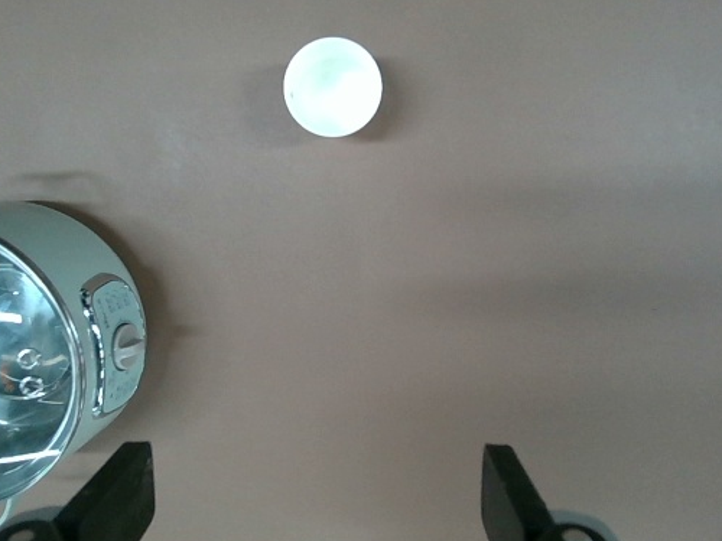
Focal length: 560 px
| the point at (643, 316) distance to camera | 54.5 cm. |
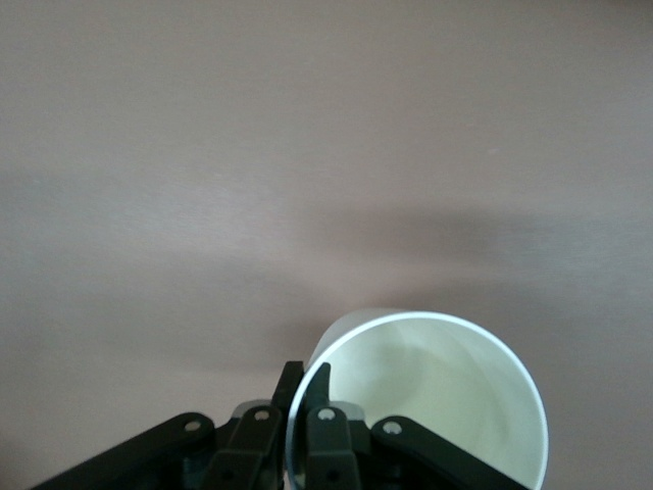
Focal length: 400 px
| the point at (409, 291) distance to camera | 25.7 cm. |
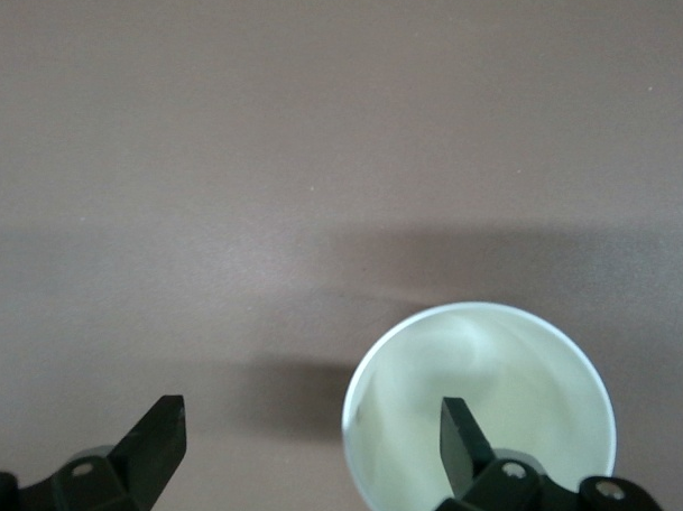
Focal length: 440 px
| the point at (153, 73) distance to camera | 22.5 cm. |
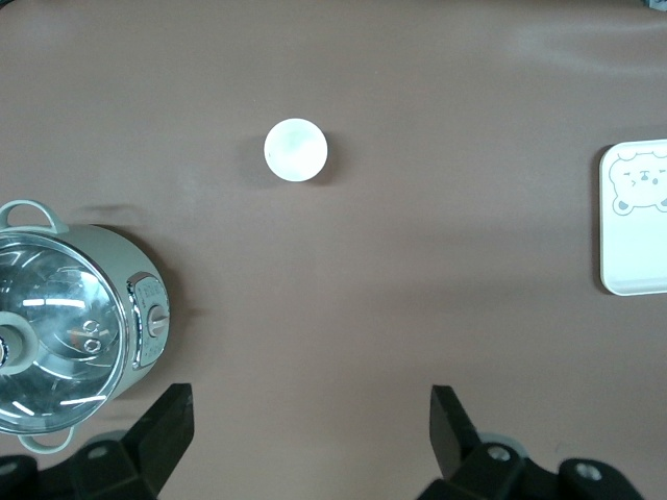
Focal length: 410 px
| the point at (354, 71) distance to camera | 56.7 cm. |
